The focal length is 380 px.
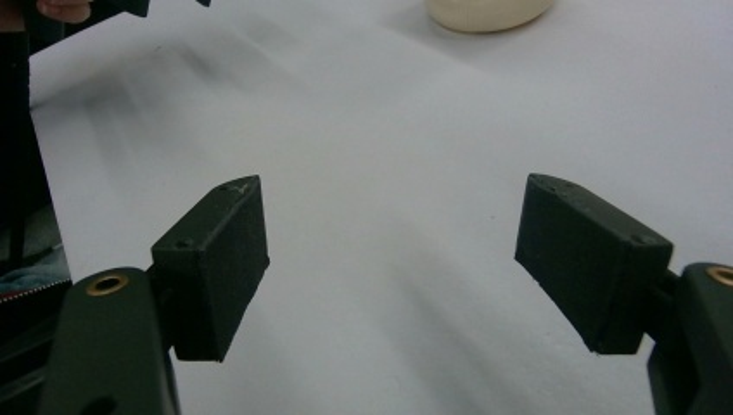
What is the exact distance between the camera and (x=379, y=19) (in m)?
0.329

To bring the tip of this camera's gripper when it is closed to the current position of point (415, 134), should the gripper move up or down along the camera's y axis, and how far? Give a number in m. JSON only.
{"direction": "up", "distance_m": 0.051}

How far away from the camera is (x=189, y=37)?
0.389 m

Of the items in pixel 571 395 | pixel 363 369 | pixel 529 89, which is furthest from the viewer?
pixel 529 89

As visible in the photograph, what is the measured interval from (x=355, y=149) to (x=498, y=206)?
0.303 ft

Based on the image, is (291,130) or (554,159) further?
(291,130)

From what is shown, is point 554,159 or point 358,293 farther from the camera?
point 554,159

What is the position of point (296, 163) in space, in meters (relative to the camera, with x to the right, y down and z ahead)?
(-0.043, -0.027, 0.233)

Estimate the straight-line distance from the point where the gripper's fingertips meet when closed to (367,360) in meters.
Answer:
0.067

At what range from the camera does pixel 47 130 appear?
1.063 feet

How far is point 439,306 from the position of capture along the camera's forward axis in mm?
158

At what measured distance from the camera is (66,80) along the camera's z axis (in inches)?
15.00

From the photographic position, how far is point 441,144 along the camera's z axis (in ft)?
0.715

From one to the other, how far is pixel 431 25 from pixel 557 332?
0.847ft

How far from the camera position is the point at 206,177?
0.242 m

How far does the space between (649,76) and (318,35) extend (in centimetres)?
25.0

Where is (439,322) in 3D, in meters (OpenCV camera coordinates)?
(0.030, 0.047, 0.154)

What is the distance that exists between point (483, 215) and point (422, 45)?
16.8 cm

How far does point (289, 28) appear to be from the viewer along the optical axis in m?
0.355

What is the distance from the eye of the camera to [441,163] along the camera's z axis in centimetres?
20.9

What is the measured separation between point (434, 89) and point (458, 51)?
1.89 inches

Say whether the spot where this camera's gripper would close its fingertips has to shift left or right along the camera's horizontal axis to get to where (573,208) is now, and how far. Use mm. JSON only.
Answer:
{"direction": "right", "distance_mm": 37}

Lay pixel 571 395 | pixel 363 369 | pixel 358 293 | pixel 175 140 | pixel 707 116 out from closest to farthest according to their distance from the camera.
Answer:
pixel 571 395
pixel 363 369
pixel 358 293
pixel 707 116
pixel 175 140

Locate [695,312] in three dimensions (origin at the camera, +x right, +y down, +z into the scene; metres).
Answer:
(0.054, 0.017, 0.061)

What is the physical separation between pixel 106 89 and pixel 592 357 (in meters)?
0.424

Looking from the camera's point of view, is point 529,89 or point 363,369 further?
point 529,89

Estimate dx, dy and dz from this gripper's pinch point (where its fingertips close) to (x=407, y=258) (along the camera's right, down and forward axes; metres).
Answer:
(0.010, 0.017, 0.064)
